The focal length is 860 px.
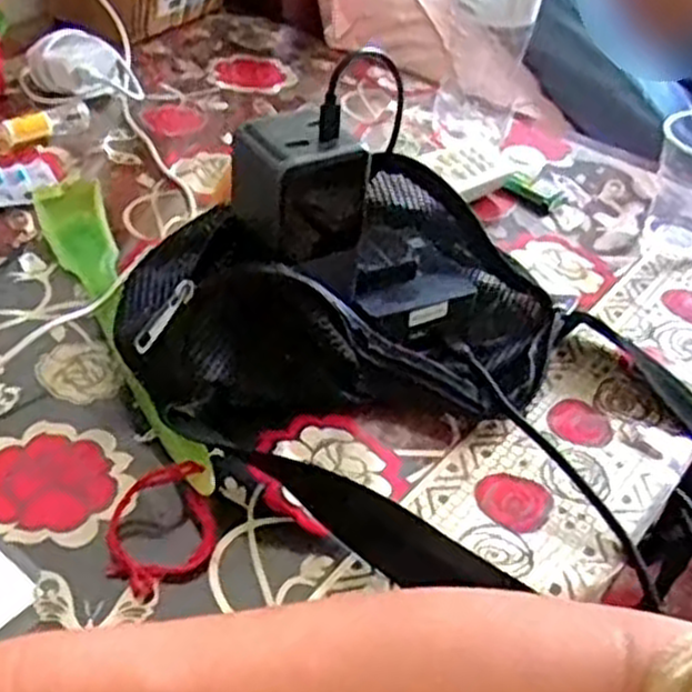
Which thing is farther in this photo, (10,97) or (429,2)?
(429,2)

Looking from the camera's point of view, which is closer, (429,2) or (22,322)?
(22,322)

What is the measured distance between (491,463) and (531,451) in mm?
23

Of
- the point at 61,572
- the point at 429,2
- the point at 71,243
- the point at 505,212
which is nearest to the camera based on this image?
the point at 61,572

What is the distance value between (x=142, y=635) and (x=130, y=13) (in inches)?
24.83

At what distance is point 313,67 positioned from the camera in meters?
0.796

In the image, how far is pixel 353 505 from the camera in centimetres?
38.9

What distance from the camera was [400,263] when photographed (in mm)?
494

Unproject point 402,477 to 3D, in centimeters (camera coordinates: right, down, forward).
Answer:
(2.9, 6.7, 43.4)

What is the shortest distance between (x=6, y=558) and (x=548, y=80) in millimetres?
727

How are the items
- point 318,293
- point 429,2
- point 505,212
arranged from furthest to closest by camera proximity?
point 429,2
point 505,212
point 318,293

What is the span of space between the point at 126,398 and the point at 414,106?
16.39 inches

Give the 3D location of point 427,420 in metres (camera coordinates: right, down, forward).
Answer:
(0.044, 0.040, 0.465)

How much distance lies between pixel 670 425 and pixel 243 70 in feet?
1.638

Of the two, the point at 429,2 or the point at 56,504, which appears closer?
the point at 56,504

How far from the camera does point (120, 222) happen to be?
1.903 feet

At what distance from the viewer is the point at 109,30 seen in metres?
0.775

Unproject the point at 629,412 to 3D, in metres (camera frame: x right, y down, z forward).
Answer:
(0.158, 0.038, 0.485)

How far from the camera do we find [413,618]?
0.294 metres

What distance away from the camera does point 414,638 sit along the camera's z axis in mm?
285

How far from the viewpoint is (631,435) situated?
0.469 m

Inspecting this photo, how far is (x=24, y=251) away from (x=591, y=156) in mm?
446

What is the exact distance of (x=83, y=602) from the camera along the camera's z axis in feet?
1.186
